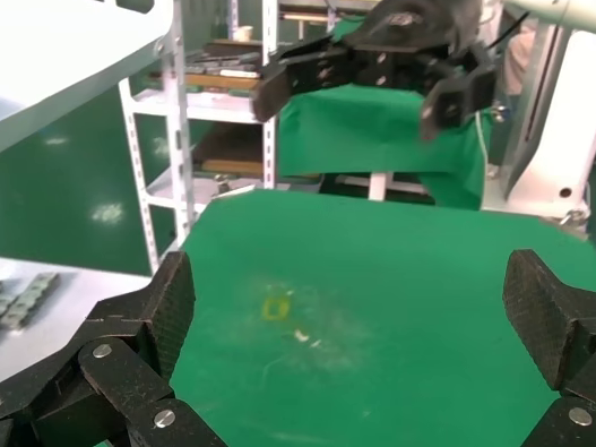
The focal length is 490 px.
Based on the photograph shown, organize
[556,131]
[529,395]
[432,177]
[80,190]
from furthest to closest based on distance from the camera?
[80,190] → [556,131] → [432,177] → [529,395]

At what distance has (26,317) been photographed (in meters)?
0.73

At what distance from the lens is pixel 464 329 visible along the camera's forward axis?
23.11 inches

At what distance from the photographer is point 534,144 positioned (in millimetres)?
2091

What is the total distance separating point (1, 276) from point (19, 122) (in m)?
0.56

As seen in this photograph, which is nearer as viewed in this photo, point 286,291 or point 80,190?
point 286,291

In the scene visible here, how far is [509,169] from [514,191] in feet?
0.35

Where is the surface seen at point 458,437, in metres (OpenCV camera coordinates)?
(0.156, 0.208, 0.467)

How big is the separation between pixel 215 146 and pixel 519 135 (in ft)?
4.28

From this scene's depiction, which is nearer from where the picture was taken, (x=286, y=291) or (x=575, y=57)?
(x=286, y=291)

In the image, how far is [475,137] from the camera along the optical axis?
4.497 feet

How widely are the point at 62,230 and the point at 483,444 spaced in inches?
88.31

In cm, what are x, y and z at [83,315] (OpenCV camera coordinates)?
(-32.4, 13.9, 74.9)

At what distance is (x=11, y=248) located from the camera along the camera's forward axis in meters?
2.20

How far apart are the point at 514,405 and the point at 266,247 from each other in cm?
37.6

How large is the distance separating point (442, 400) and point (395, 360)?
0.217 ft

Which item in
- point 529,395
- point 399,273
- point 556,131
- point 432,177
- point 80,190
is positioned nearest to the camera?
point 529,395

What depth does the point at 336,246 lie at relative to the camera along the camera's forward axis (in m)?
0.72

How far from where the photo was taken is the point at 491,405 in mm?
497

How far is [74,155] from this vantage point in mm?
2900

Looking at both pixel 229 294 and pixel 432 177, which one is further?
pixel 432 177

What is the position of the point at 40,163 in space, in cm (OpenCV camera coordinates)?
(-144.3, -33.5, 280.2)

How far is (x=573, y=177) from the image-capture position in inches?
84.05
